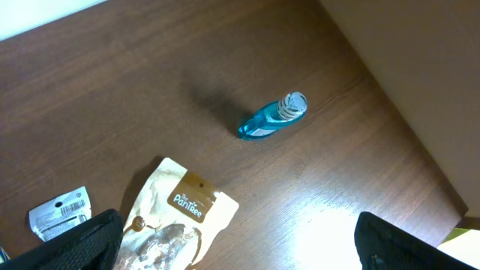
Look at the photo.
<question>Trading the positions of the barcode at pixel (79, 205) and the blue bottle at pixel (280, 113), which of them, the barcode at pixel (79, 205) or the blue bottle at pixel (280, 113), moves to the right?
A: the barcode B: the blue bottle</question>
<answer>A</answer>
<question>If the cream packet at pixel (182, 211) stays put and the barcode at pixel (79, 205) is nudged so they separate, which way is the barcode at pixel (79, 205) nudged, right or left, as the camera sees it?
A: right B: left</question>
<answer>B</answer>
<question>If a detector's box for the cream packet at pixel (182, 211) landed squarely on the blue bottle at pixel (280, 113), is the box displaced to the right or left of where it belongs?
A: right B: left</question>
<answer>A</answer>
